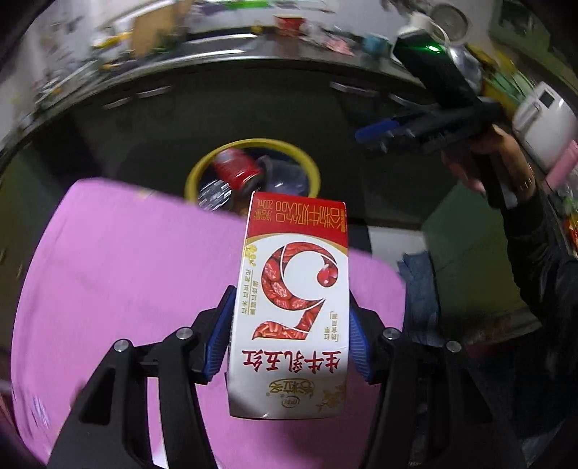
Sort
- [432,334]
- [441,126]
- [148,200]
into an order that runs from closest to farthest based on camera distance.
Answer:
[441,126], [148,200], [432,334]

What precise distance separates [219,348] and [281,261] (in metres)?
0.047

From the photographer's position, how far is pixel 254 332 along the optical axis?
0.087 metres

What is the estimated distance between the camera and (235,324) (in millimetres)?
87

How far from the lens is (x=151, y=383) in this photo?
16.8 cm

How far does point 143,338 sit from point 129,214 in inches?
7.27

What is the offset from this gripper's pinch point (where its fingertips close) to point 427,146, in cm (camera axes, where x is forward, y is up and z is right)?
(1.0, 10.7, 11.2)

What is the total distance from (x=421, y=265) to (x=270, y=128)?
0.975 m

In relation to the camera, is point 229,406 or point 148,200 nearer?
point 229,406

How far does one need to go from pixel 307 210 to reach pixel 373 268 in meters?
0.175

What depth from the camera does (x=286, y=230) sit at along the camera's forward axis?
10.7 cm

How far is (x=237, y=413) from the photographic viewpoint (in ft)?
0.228

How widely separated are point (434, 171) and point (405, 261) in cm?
48.6

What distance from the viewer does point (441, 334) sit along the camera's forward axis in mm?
812

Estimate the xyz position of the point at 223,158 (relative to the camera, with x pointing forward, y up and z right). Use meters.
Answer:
(0.396, 0.150, -0.121)

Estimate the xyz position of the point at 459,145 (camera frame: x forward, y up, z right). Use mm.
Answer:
(158, 91, 171)

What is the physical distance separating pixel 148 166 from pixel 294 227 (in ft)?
3.277

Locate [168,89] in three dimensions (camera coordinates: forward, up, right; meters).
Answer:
(0.513, 0.466, -0.374)

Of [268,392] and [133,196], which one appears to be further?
[133,196]

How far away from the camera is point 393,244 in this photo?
1.097m

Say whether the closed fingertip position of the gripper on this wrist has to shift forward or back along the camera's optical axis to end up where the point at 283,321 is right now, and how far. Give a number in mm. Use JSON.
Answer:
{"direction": "back", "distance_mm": 40}

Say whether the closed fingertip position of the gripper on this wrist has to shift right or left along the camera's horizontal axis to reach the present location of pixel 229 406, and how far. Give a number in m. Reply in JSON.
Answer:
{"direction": "left", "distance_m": 0.024}

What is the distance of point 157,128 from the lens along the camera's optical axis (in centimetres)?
65.3

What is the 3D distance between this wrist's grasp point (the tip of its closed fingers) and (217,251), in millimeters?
150

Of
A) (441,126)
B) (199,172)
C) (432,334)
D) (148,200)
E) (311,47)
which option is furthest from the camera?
(432,334)

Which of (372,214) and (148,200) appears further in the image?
(372,214)

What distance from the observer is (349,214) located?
1065 mm
